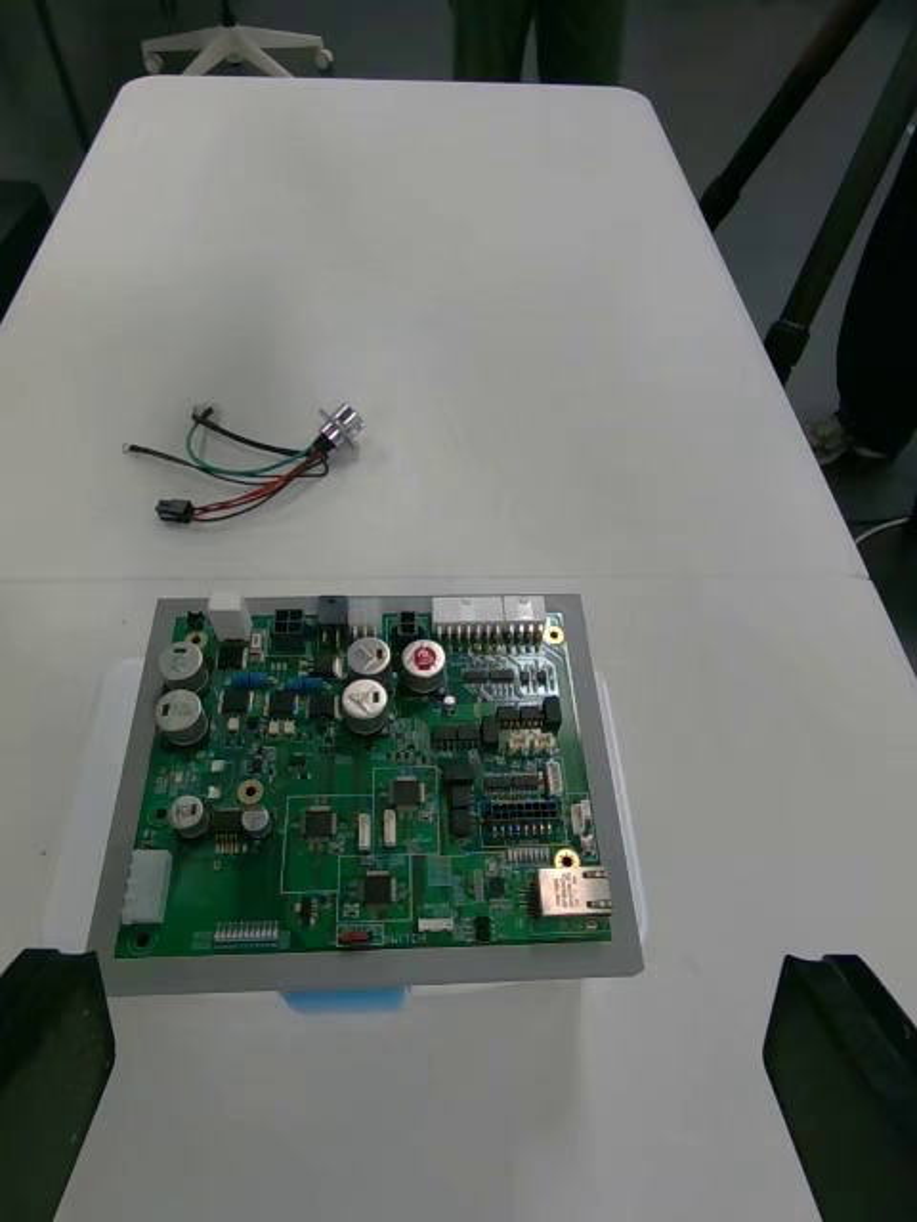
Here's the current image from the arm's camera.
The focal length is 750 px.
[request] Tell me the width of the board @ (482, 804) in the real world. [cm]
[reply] ~17.0 centimeters.
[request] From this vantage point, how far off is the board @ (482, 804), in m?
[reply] ~0.285 meters.
